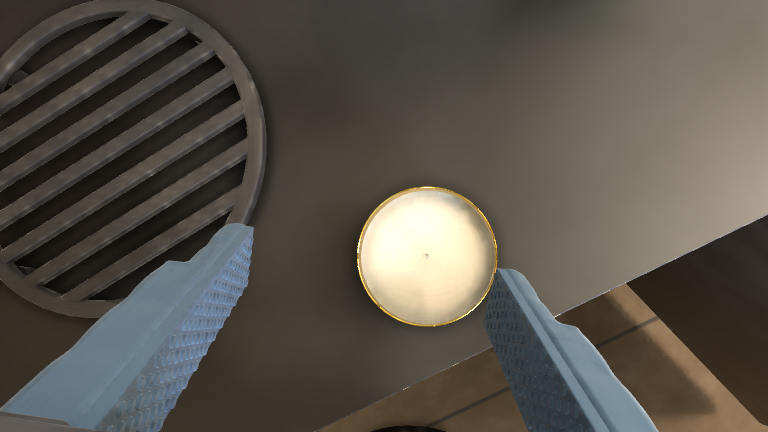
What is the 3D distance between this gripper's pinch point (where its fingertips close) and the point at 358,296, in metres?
0.080

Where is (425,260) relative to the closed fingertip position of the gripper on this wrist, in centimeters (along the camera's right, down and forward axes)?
(2.4, -0.2, 4.3)

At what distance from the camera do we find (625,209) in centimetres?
27.3

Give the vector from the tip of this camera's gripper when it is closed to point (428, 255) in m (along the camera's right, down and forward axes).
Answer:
(0.025, -0.005, 0.038)

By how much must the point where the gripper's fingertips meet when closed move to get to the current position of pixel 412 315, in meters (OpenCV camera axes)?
(0.018, 0.023, 0.040)

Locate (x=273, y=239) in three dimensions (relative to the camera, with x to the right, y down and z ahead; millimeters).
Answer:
(-60, 13, 294)

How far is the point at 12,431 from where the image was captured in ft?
0.227

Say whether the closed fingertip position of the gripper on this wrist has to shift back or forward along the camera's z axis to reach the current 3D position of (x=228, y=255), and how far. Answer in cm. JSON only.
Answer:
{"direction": "back", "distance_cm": 3.8}

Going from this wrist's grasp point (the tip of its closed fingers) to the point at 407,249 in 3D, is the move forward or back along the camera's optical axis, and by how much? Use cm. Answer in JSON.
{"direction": "forward", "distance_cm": 4.4}

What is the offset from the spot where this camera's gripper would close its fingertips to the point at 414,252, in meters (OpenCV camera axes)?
(0.019, -0.006, 0.044)

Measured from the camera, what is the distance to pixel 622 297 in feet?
3.420

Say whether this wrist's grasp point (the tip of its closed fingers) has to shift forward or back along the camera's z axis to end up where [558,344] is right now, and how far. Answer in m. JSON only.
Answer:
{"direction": "back", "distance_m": 0.059}

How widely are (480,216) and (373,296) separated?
0.062 metres

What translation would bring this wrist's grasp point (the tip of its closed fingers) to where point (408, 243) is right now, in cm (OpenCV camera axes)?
(1.6, -1.0, 4.4)

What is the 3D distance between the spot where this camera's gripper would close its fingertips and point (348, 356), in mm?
90

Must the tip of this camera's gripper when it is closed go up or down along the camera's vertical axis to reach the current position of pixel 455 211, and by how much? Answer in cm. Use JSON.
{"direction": "up", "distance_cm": 2.5}

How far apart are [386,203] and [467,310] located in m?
0.062

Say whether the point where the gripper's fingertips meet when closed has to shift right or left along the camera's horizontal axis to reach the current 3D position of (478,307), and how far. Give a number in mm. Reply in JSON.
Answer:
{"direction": "right", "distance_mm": 53}

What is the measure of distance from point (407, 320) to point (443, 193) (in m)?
0.061

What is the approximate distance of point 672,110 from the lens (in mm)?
276
